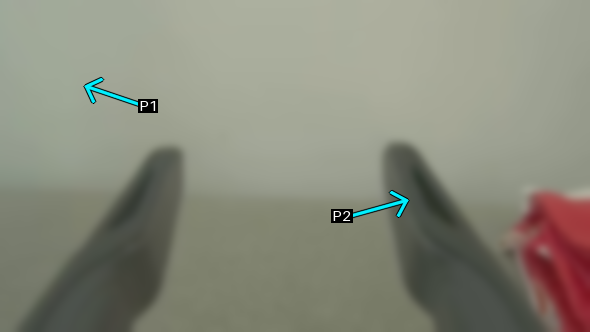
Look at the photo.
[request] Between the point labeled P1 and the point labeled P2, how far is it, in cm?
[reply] 58.1
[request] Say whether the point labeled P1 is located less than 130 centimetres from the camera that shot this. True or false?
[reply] true
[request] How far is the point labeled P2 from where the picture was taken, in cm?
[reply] 9.5
